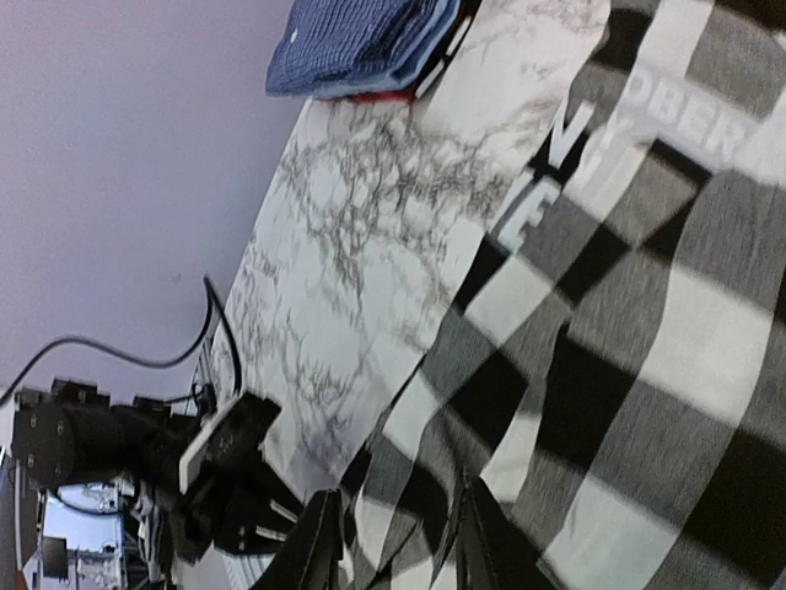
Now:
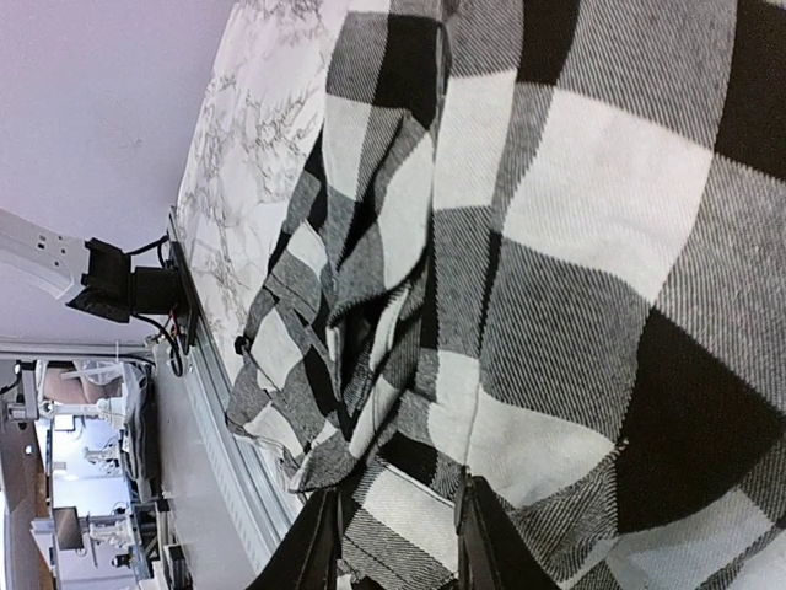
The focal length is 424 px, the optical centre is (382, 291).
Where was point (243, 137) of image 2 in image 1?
[283, 359]
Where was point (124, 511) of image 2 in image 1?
[113, 551]
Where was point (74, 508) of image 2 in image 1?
[64, 540]
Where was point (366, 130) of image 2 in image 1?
[389, 527]
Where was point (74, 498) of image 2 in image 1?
[65, 529]
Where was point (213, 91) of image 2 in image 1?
[253, 258]
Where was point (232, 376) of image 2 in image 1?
hidden
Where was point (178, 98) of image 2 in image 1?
[219, 245]
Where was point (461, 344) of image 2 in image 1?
out of view
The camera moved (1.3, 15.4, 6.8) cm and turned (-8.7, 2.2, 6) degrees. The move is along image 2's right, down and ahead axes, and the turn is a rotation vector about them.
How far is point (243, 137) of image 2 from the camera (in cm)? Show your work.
Match in image 1: (283, 359)
Lens distortion: too large to triangulate
Depth by eye ~ 34.8 cm
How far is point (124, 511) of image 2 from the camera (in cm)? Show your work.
Match in image 1: (113, 551)
Lens distortion: too large to triangulate
Depth by eye ~ 269.0 cm
